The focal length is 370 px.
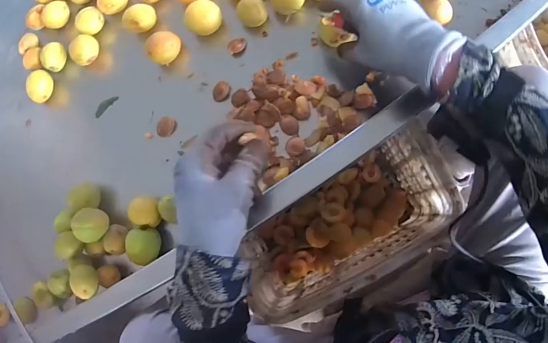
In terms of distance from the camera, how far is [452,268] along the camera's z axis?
39.2 cm

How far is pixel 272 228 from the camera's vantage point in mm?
708

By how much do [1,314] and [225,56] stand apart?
0.53 meters

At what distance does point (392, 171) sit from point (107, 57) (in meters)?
0.61

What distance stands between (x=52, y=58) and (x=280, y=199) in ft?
1.28

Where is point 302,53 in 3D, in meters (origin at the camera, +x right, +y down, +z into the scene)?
(0.041, -0.155, 0.475)

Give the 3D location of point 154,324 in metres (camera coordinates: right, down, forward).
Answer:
(-0.123, 0.167, 0.359)

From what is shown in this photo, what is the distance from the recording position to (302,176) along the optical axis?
0.38 meters

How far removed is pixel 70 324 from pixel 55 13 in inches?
18.61

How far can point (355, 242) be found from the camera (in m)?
0.71

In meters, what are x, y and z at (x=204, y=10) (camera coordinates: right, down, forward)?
(-0.085, -0.203, 0.433)

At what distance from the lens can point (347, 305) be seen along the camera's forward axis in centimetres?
55.0

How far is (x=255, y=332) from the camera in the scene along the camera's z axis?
44.1 cm

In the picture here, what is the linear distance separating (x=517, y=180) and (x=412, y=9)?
0.617 ft

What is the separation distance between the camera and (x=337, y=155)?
0.38 m

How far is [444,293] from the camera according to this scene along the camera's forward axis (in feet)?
1.26

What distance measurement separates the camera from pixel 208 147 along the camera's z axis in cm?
30.9
